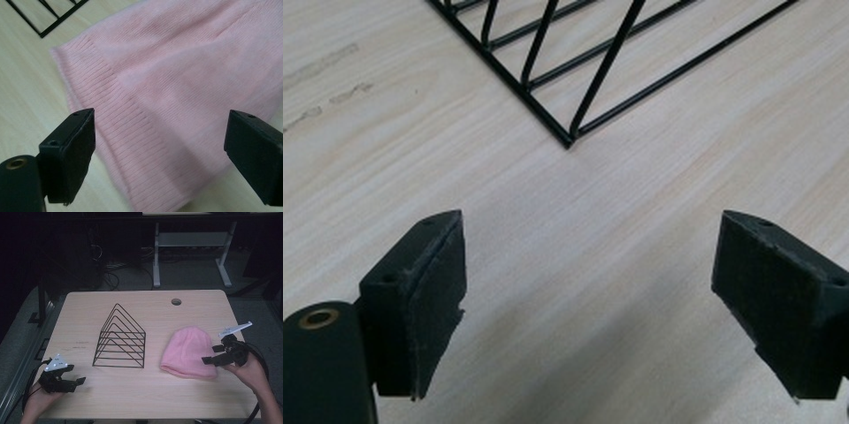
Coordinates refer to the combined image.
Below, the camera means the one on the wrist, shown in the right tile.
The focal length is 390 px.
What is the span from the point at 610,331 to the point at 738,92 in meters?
0.124

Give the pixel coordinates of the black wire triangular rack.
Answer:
(598, 54)

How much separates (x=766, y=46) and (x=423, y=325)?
0.666ft

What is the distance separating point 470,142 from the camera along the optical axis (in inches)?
6.21

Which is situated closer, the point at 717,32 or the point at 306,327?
the point at 306,327

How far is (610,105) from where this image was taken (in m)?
0.170

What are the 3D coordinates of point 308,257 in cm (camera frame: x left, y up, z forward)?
(9.1, -1.6, 13.3)

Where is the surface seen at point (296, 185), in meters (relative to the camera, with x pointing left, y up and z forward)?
(0.104, 0.010, 0.145)

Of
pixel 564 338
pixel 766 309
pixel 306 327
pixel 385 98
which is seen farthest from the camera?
pixel 385 98

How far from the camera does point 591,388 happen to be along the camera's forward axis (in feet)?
0.391

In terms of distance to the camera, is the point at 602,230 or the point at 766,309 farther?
the point at 602,230

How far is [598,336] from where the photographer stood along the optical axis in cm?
12.6

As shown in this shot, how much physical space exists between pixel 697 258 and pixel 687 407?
1.95 inches

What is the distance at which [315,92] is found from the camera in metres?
0.165

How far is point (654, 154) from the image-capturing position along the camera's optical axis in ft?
0.524

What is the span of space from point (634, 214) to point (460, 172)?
7.0 cm

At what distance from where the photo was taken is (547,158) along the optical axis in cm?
15.6

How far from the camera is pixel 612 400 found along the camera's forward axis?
0.118 meters
